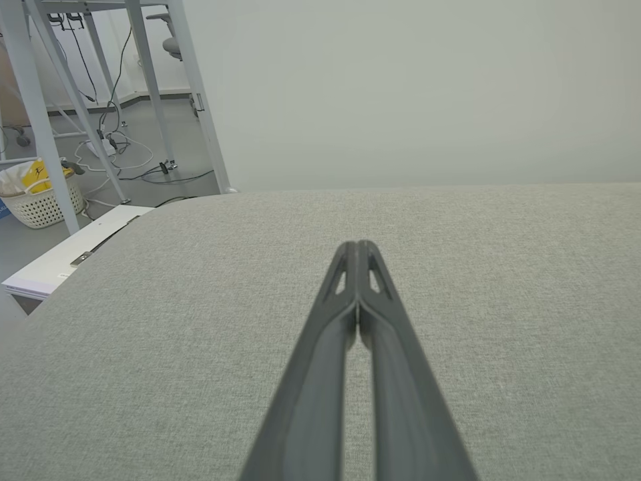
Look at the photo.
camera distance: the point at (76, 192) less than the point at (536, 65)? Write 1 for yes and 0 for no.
0
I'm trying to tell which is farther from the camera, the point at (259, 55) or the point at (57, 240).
The point at (57, 240)
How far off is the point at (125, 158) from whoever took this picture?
74.3 inches
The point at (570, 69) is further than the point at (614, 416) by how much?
13.4 inches
